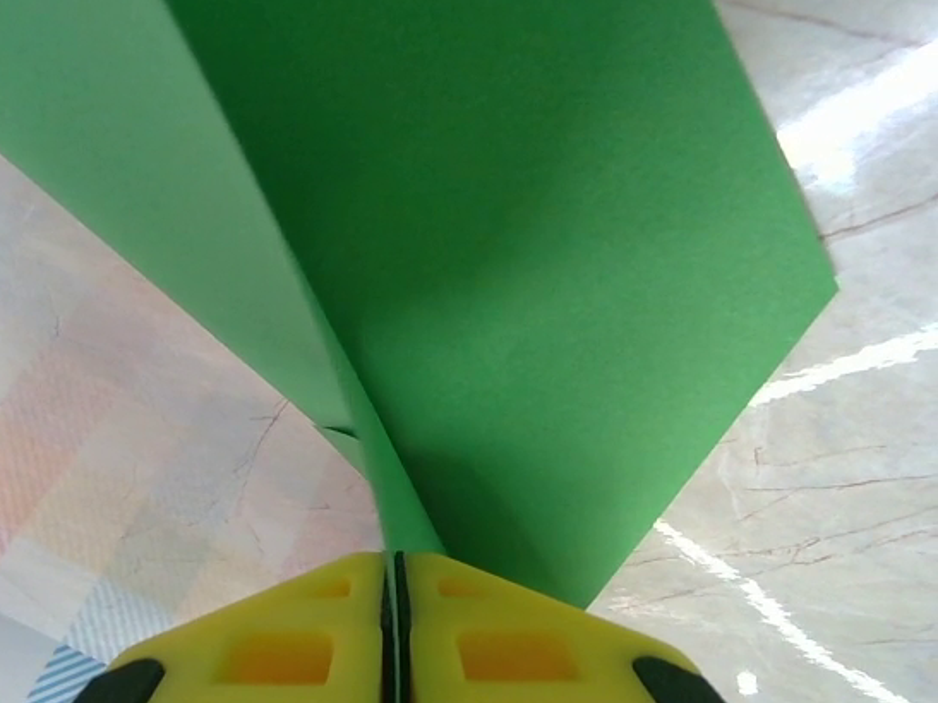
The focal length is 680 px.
Operator: To line the hand up with the ridge at (x=294, y=278), how far left or right, and how far up or down? No need to be exact.
Robot: Left: 2 cm, up: 3 cm
Operator: How far ahead, along the approach direction, is the ridge at (x=294, y=278) from the gripper fingers? No need to be exact.
Robot: 3 cm
